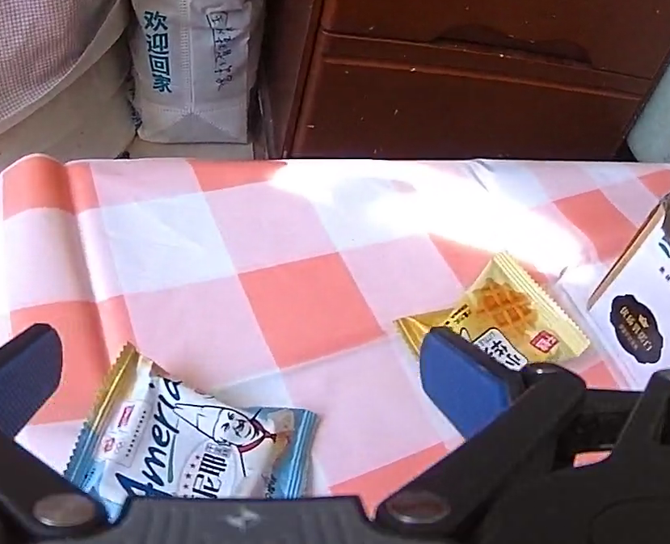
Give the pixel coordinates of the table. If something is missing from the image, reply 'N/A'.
<290, 295>

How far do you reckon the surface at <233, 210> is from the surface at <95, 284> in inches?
3.3

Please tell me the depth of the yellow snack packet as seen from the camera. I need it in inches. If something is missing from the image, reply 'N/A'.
11.3

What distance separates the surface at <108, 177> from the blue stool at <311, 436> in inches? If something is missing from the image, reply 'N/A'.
N/A

